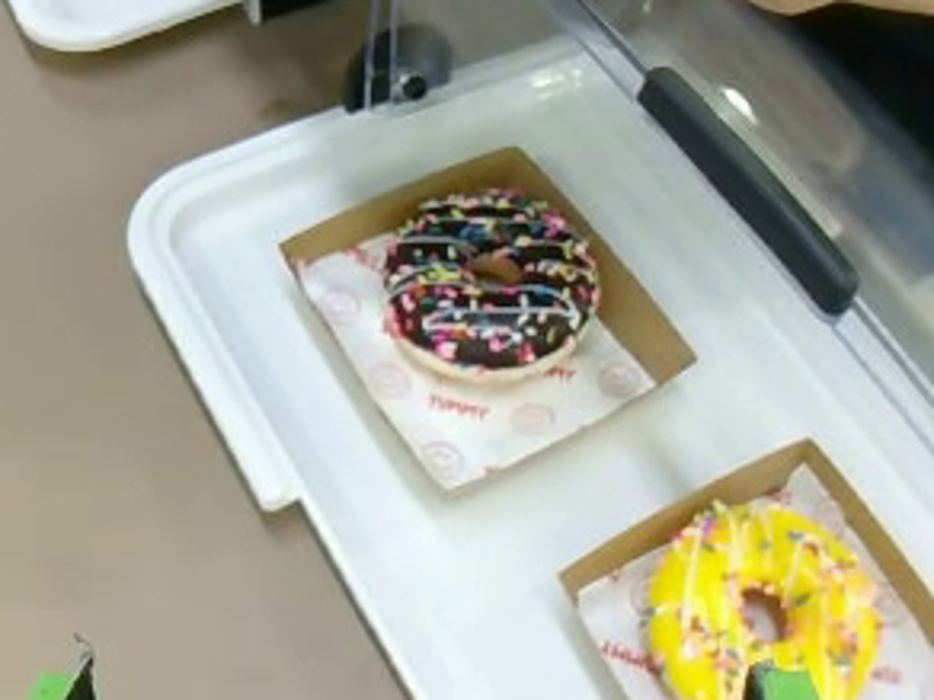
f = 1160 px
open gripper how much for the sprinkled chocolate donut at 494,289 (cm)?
9 cm.

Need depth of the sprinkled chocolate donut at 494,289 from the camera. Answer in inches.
19 in.

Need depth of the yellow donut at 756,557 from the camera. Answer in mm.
427 mm.

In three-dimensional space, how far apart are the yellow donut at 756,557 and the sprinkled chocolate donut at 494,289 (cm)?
16 cm.

